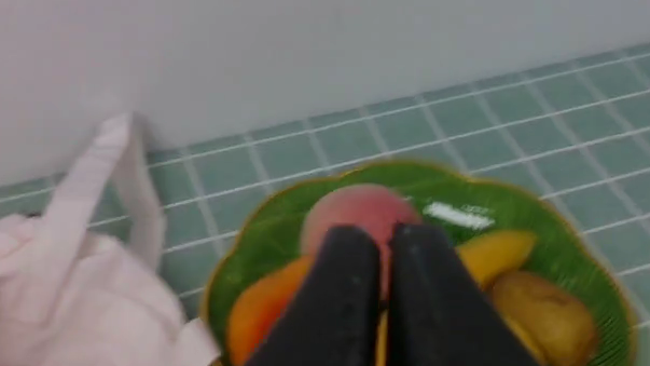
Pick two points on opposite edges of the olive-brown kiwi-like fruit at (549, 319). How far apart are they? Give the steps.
Real size ≈ 6.7 cm
Edges: (509, 272), (587, 363)
Size in pixels = √((587 − 509)² + (363 − 272)²) = 120 px
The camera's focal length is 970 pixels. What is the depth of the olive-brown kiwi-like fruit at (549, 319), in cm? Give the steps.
Distance from the camera = focal length × real size ÷ size in pixels = 970 × 6.7 ÷ 120 = 54.2 cm
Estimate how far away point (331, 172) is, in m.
0.71
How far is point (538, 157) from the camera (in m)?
0.73
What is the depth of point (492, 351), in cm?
8.5
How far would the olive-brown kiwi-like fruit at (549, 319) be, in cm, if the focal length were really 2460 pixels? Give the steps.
Distance from the camera = focal length × real size ÷ size in pixels = 2460 × 6.7 ÷ 120 = 137.3 cm
